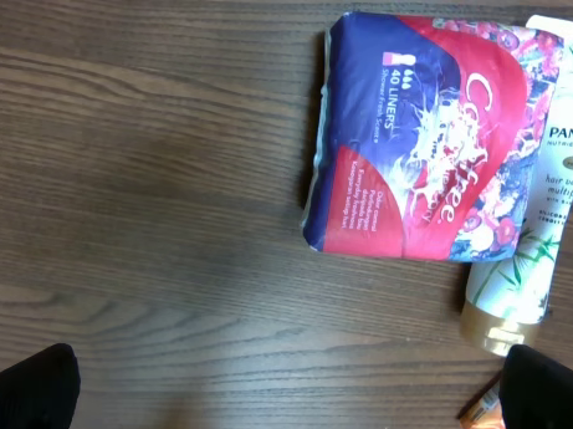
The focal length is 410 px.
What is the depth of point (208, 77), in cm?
25.8
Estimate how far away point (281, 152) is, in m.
0.272
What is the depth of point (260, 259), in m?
0.292
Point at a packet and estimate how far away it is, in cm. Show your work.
Position in the image: (439, 87)
Edges: (320, 126), (536, 153)
Size in the image = √((536 − 320)² + (153 − 126)²) = 218 px
Actual size ≈ 11.9 cm
Depth = focal length × actual size / size in the image = 410 × 11.9 / 218 = 22.4 cm
